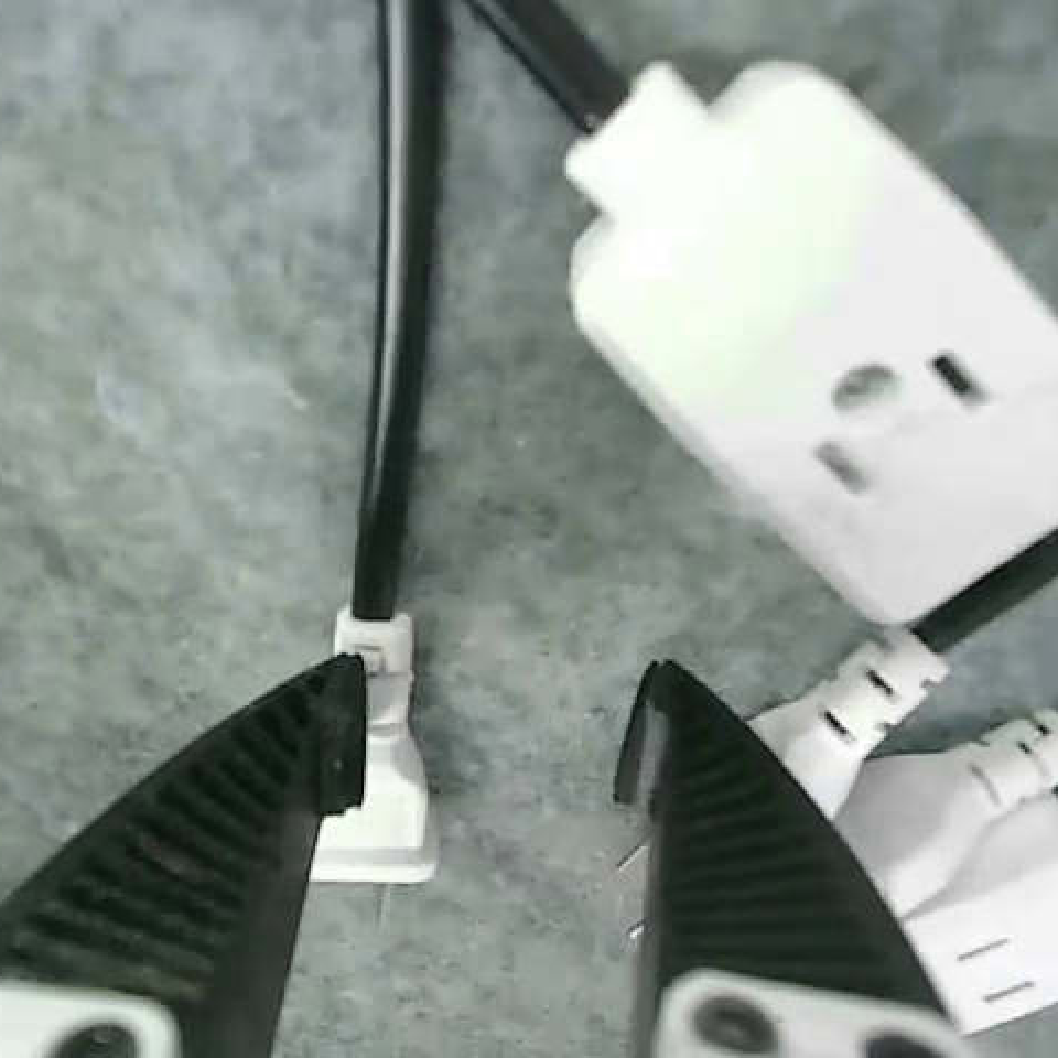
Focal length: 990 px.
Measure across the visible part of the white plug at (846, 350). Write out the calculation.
True size ≈ 5.4 cm
Edges: (619, 109), (1031, 545)
Apparent size = sqrt((1031 - 619)^2 + (545 - 109)^2) = 600 px
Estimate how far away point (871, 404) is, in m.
0.09
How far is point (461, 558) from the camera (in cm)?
12.0
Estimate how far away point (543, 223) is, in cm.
9.9
